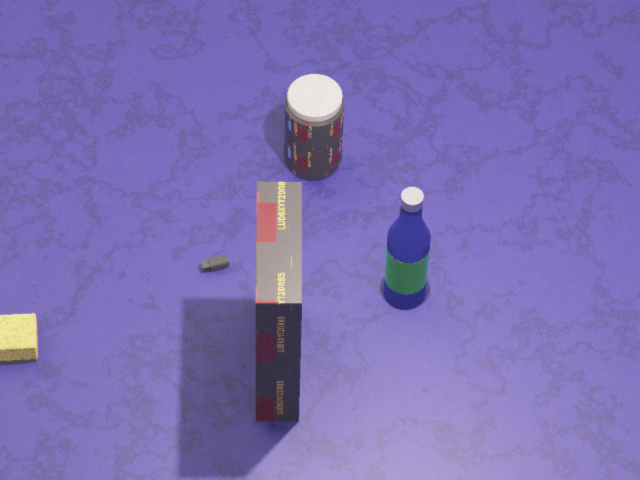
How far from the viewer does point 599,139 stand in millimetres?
3840

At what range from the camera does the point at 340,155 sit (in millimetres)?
3776

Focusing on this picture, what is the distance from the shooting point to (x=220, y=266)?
12.074 feet

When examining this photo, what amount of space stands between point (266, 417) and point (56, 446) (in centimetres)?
28.8

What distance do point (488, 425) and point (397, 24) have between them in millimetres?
725

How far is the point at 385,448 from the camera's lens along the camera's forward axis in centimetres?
352.2

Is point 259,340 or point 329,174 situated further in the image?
point 329,174

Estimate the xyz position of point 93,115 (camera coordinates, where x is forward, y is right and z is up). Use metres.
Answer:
(3.847, -0.337, 0.185)

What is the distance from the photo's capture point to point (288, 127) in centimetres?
371.3

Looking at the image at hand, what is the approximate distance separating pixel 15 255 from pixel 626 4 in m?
1.031

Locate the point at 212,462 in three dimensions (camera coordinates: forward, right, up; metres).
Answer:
(3.504, -0.146, -0.301)

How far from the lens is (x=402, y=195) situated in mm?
3484

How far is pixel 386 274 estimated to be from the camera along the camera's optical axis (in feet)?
11.865

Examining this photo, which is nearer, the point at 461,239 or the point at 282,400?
the point at 282,400

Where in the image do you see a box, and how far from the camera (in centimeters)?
[278, 301], 331.1 centimeters

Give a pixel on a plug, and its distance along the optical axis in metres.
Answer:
(214, 263), 3.675 metres

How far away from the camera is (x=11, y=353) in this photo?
3570mm

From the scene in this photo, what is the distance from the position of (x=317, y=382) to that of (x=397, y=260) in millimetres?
203

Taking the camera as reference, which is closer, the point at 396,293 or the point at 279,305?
the point at 279,305
